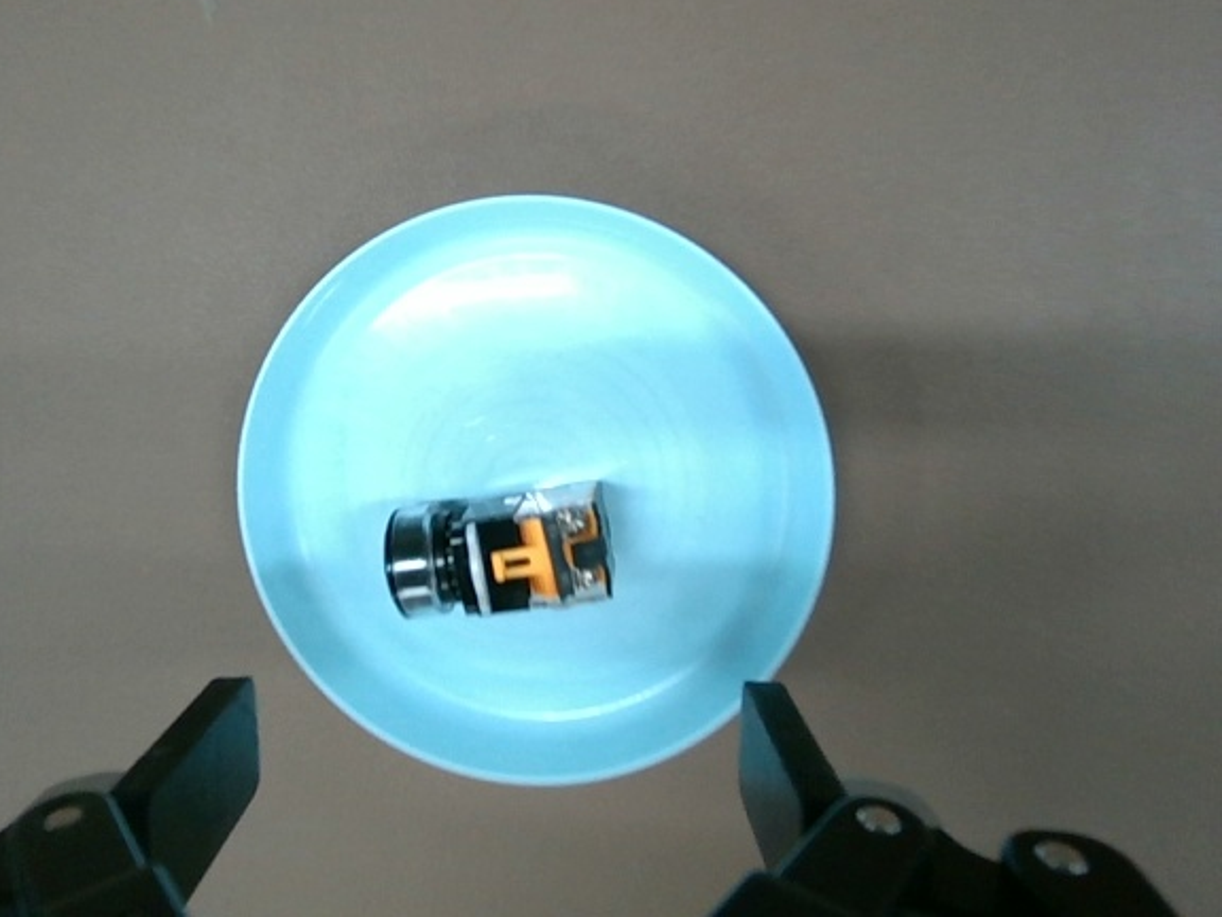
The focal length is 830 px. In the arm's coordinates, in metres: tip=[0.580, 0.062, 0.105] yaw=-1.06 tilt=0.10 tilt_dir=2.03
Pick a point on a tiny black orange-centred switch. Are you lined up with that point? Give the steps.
Tiny black orange-centred switch: pixel (501, 557)
Going straight down, the gripper lands at: (540, 607)
Offset right in the picture ≈ -0.011 m
Offset up in the picture ≈ 0.015 m
Picture right, in the arm's axes = (cos(yaw), sin(yaw)) = (cos(-1.06), sin(-1.06)) = (0.489, -0.872)
Picture up, in the arm's axes = (-sin(yaw), cos(yaw)) = (0.872, 0.489)
Move = offset right × picture right + offset up × picture up = -0.011 × (0.489, -0.872) + 0.015 × (0.872, 0.489) = (0.008, 0.017) m
Goal = tip + move = (0.580, 0.062) + (0.008, 0.017) = (0.588, 0.079) m
Length of the move = √(0.008² + 0.017²) = 0.019 m
Lined up (within 0.02 m)? 0.019 < 0.02, so yes
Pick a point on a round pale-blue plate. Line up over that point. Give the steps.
Round pale-blue plate: pixel (713, 323)
Going straight down, the gripper lands at: (540, 607)
Offset right in the picture ≈ 0.053 m
Offset up in the picture ≈ 0.082 m
Picture right, in the arm's axes = (cos(yaw), sin(yaw)) = (cos(-1.06), sin(-1.06)) = (0.489, -0.872)
Picture up, in the arm's axes = (-sin(yaw), cos(yaw)) = (0.872, 0.489)
Move = offset right × picture right + offset up × picture up = 0.053 × (0.489, -0.872) + 0.082 × (0.872, 0.489) = (0.097, -0.006) m
Goal = tip + move = (0.580, 0.062) + (0.097, -0.006) = (0.677, 0.056) m
Length of the move = √(0.097² + (-0.006)²) = 0.097 m
Lined up to begin with (within 0.02 m)? 0.097 ≥ 0.02, so no
